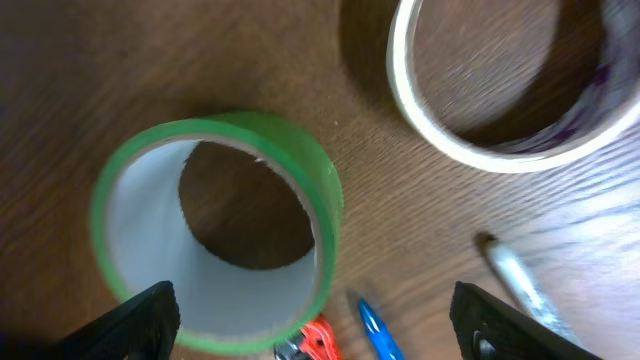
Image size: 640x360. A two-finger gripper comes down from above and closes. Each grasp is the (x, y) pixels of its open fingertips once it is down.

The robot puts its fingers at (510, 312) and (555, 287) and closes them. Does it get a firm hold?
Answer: Yes

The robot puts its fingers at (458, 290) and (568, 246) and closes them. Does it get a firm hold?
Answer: Yes

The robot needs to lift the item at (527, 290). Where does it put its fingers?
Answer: [[494, 307], [558, 273]]

